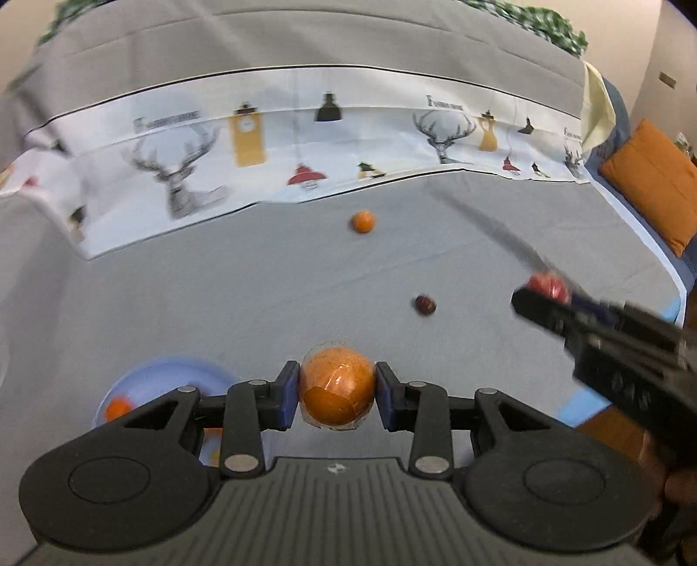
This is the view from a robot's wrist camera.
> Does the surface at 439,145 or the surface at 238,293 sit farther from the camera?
The surface at 439,145 sits farther back.
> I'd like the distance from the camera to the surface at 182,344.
365mm, roughly.
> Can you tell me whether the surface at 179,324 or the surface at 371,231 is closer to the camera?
The surface at 179,324.
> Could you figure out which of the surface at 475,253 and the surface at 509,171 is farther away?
Probably the surface at 509,171.
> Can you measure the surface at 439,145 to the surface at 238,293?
~604mm
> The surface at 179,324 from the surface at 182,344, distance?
30mm or so.
